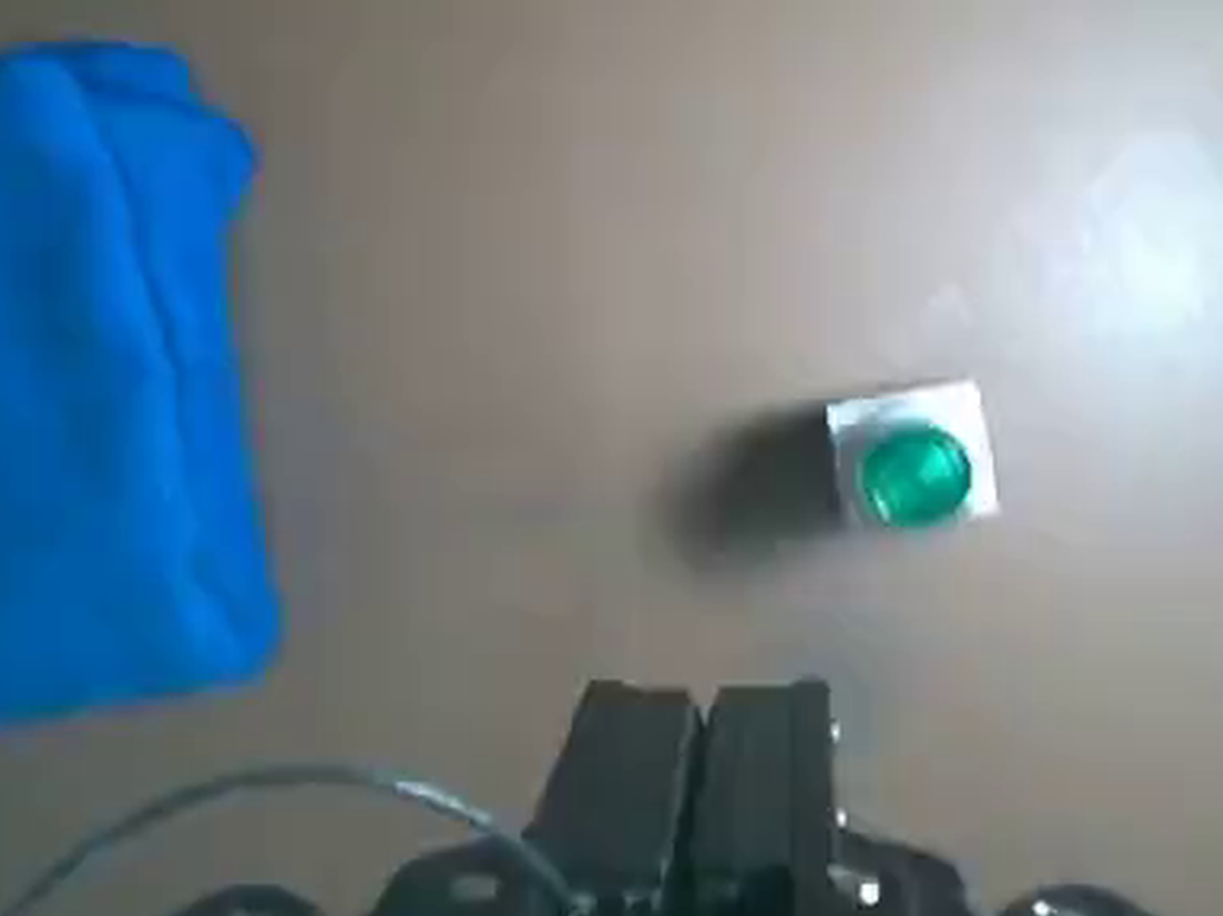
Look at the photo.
### Would taping a card over the left half of the image leave the green button near (914, 477) mostly uncovered?
yes

### Sharing only one half of the picture, left or right, which half would mostly leave out the green button near (914, 477)?
left

### Turn this picture through a half turn: is the blue cloth near (4, 521) then on the left or right of it?
right

